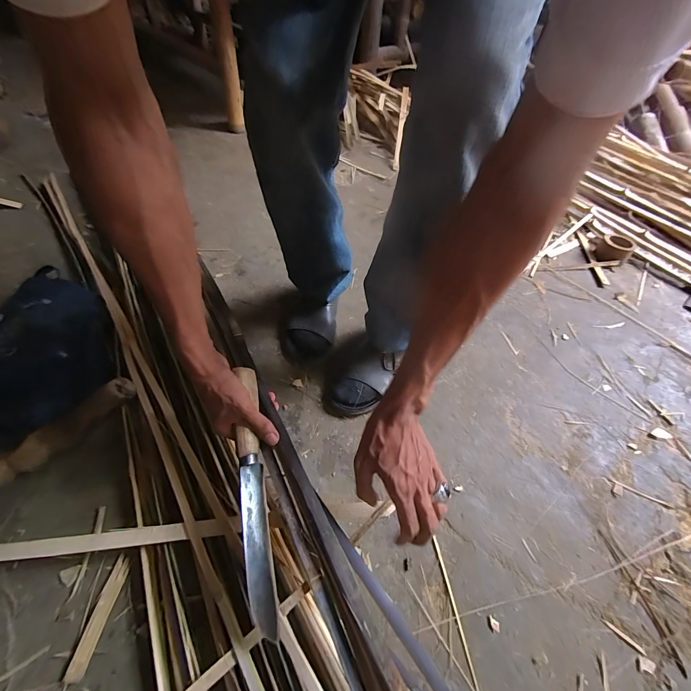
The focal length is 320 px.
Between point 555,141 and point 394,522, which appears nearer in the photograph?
point 555,141

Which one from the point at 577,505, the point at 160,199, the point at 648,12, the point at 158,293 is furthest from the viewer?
the point at 577,505

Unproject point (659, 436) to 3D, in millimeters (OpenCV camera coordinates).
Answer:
(586, 170, 599)

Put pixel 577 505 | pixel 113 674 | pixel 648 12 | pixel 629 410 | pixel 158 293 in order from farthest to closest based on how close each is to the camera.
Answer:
pixel 629 410 → pixel 577 505 → pixel 113 674 → pixel 158 293 → pixel 648 12

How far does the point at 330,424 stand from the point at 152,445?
0.291 metres

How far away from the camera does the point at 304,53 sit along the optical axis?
0.310m

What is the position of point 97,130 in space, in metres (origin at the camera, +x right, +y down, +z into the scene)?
(-0.182, -0.158, 0.236)

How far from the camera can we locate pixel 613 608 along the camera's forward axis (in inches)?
17.14

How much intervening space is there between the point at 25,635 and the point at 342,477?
1.430 feet

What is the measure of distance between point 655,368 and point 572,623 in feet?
1.824

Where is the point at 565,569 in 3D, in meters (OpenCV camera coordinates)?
(0.319, 0.324, 0.465)

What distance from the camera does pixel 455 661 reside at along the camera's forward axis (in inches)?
15.59

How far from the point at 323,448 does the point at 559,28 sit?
0.545m

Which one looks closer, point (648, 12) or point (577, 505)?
point (648, 12)

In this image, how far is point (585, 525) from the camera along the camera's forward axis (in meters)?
0.505

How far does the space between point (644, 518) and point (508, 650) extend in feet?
1.017

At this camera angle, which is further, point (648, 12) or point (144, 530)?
point (144, 530)

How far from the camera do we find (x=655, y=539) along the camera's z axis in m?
0.494

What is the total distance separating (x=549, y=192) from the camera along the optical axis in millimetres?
222

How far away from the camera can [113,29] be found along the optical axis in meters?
0.198

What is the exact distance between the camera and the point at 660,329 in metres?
0.785

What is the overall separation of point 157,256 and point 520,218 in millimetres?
306

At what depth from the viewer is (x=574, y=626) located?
0.426m
